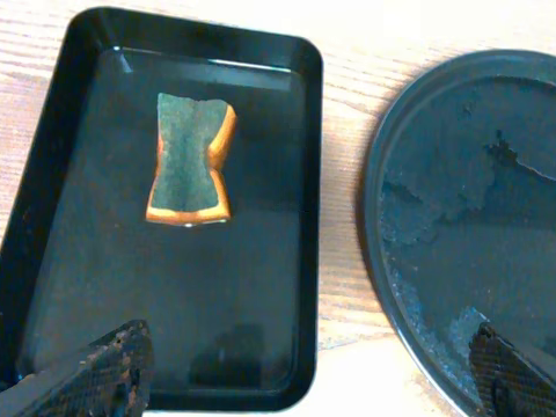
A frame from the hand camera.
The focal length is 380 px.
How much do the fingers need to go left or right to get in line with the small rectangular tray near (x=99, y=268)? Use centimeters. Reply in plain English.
Lining my fingers up with the small rectangular tray near (x=99, y=268) takes a sideways move of 14.6 cm to the left.
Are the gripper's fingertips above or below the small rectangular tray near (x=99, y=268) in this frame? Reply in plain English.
The gripper's fingertips appear below the small rectangular tray near (x=99, y=268) in the frame.
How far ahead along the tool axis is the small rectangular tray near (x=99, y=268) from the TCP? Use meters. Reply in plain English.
The gripper's remaining advance to be level with the small rectangular tray near (x=99, y=268) is 0.141 m.
